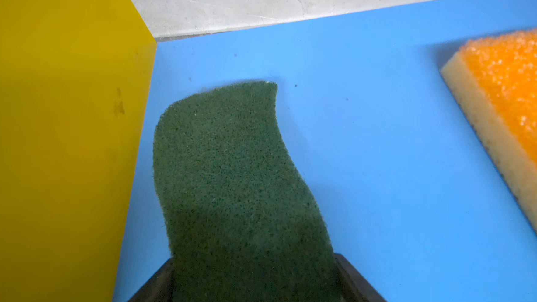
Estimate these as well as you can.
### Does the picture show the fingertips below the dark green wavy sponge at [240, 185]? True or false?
True.

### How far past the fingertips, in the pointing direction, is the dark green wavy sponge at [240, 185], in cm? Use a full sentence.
In the pointing direction, the distance still to close between the jaws and the dark green wavy sponge at [240, 185] is 1.7 cm.

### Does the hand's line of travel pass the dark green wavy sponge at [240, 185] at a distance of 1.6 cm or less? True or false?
false

